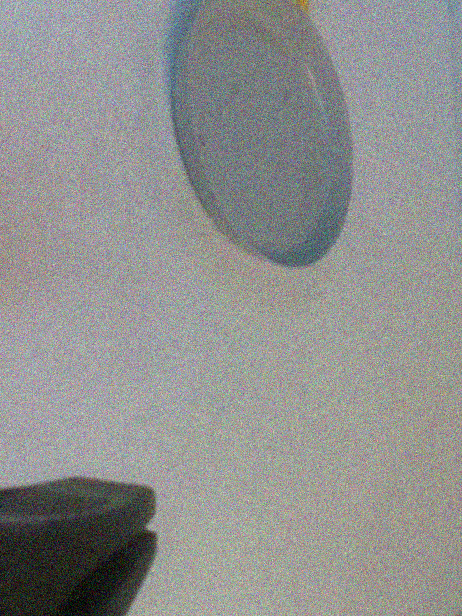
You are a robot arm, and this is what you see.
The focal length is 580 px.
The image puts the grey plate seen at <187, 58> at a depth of 0.321 m.
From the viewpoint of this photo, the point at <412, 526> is 0.563 m away.
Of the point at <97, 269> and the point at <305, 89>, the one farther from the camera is the point at <305, 89>.
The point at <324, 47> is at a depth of 0.431 m.
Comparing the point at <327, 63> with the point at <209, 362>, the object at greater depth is the point at <327, 63>.
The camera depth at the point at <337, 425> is 0.461 m.
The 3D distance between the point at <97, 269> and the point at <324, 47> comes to 0.262 m.
